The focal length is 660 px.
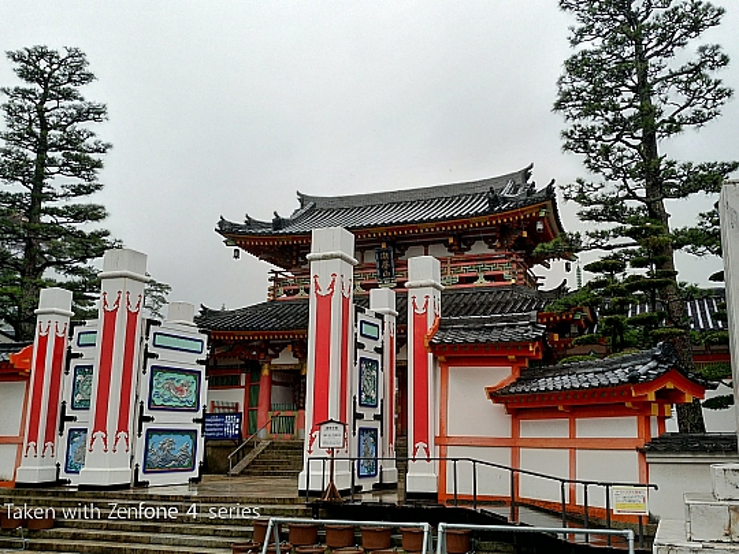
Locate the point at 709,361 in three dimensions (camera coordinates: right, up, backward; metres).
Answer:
(8.50, -2.12, -16.27)

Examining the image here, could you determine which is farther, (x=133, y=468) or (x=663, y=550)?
(x=133, y=468)

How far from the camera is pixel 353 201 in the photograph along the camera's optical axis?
2434cm

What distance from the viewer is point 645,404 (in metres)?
7.94

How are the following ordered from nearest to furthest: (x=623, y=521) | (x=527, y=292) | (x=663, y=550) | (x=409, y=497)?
(x=663, y=550) < (x=623, y=521) < (x=409, y=497) < (x=527, y=292)

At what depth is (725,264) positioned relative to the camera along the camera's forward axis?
5197 millimetres

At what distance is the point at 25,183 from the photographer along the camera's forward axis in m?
19.7

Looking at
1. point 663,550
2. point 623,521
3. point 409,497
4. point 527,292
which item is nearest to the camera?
point 663,550

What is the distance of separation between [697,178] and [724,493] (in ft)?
31.2

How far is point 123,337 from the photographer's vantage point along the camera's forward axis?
11.8 m

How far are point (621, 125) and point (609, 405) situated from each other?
729 centimetres

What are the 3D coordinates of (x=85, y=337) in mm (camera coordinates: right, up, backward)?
(-5287, -1124, -12583)

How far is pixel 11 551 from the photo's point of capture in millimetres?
8933

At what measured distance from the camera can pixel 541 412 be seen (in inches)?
380

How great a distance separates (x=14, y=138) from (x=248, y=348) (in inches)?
367

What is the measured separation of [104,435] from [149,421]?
85cm

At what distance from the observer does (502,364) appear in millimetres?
10366

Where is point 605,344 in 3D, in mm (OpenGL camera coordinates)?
(5815, -1652, -16121)

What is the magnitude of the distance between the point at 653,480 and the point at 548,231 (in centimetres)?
1182

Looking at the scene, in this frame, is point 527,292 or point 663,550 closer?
point 663,550

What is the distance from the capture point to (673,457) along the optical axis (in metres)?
7.59

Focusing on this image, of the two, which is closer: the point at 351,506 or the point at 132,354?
the point at 351,506

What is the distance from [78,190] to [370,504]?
1485 cm
